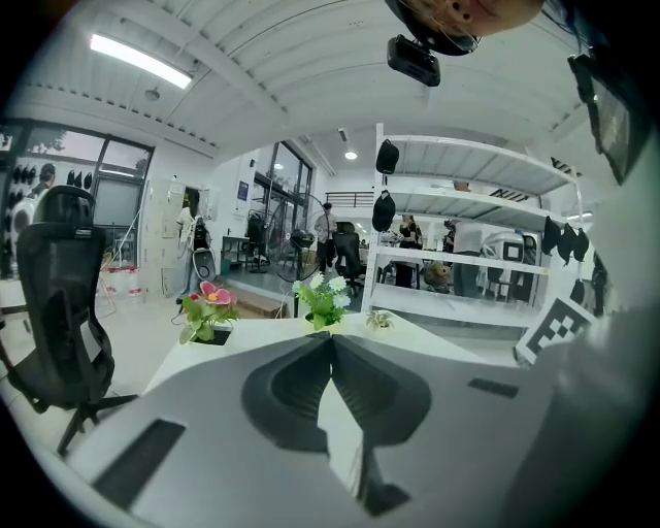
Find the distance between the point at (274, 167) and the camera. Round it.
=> ~451 centimetres
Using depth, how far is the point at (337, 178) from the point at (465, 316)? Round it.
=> ~723 centimetres
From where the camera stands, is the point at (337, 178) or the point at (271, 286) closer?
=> the point at (271, 286)
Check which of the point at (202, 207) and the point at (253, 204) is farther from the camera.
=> the point at (253, 204)
